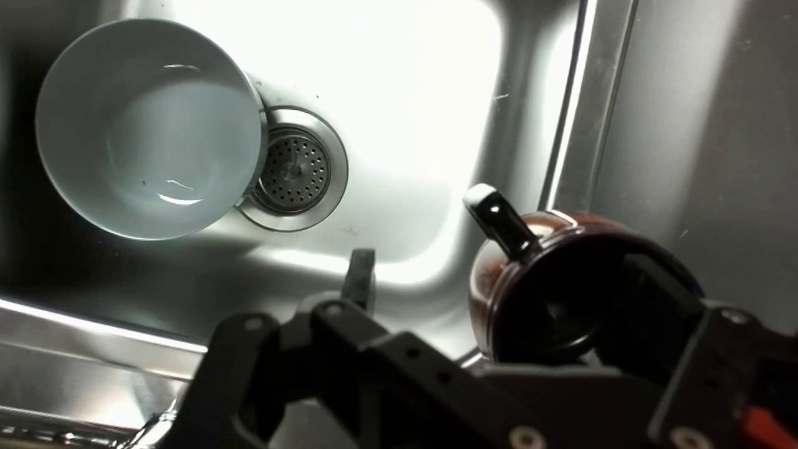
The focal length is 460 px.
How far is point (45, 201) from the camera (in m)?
0.389
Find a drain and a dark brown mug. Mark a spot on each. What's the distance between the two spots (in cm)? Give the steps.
Drain: at (300, 188), depth ~ 43.9 cm
Dark brown mug: at (552, 253), depth ~ 19.0 cm
Gap in the image plane ~ 16.7 cm
Depth gap = 43.9 - 19.0 = 24.9 cm
Straight-line distance = sqrt(gap in the image plane**2 + depth gap**2) = sqrt(16.7**2 + 24.9**2) = 30.0 cm
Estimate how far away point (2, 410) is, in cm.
26.0
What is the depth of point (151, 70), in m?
0.413
